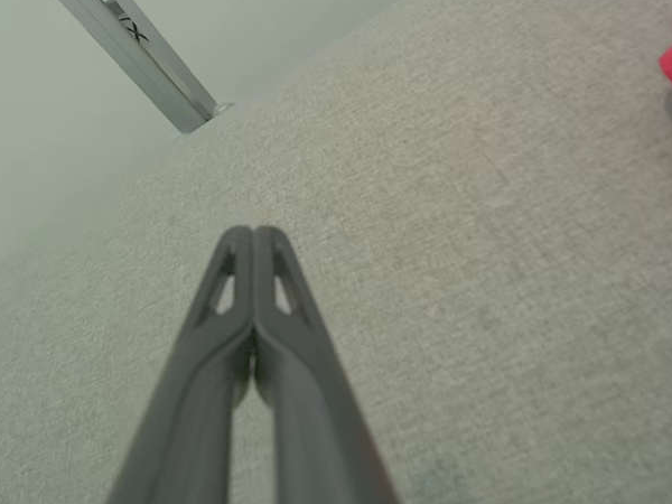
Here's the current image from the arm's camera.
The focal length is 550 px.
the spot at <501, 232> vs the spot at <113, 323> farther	The spot at <113, 323>
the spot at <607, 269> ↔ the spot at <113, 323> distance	22 centimetres
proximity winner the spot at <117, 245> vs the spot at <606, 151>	The spot at <606, 151>
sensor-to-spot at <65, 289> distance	33 centimetres
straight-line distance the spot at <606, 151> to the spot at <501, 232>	5 centimetres
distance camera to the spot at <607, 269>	17 centimetres
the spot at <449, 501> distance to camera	16 centimetres
